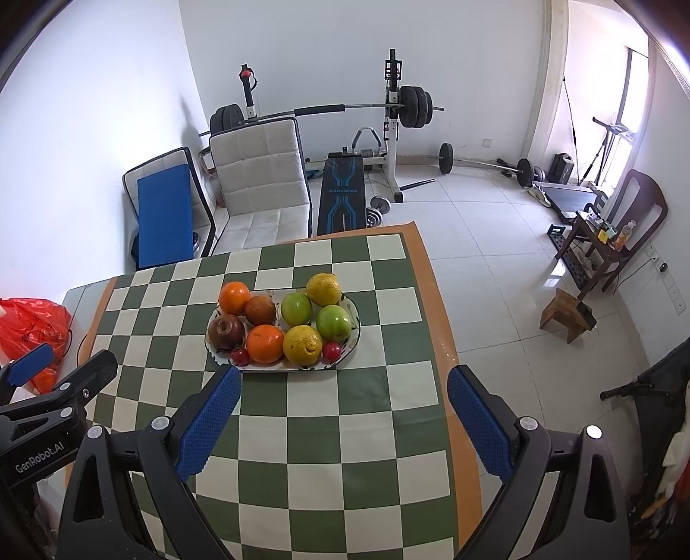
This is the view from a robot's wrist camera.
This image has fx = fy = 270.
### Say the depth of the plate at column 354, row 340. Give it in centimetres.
40.7 cm.

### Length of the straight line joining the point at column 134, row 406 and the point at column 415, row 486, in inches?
20.3 in.

